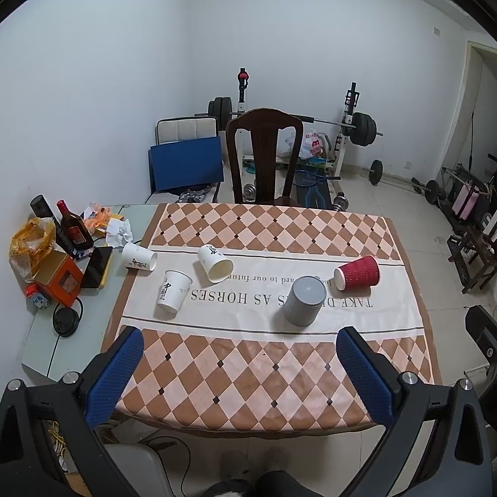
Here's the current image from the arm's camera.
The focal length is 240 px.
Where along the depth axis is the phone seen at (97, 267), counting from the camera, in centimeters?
61.7

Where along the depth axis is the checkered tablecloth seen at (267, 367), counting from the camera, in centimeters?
46.9

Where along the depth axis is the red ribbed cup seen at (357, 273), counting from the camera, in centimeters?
54.6

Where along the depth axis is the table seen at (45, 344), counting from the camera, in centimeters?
46.5

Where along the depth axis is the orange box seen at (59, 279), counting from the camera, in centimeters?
49.7

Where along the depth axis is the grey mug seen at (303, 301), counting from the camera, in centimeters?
46.4

